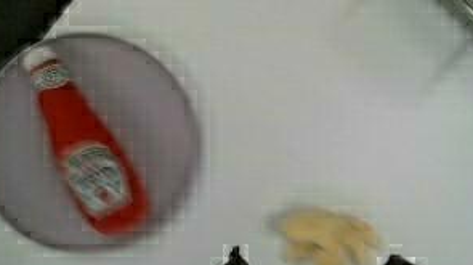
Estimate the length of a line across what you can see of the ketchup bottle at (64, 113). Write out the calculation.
Real size ≈ 21.3 cm
Opposite edges: (29, 52), (129, 228)
Apparent size = √((129 - 29)² + (228 - 52)²) = 202 px
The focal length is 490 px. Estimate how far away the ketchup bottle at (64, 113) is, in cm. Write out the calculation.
Distance from the camera = focal length · real size / apparent size = 490 · 21.3 / 202 = 51.7 cm
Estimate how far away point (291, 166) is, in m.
0.548
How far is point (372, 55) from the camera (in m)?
0.541
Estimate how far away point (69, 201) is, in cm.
53.4
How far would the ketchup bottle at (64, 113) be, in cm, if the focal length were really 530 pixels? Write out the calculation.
Distance from the camera = focal length · real size / apparent size = 530 · 21.3 / 202 = 55.9 cm
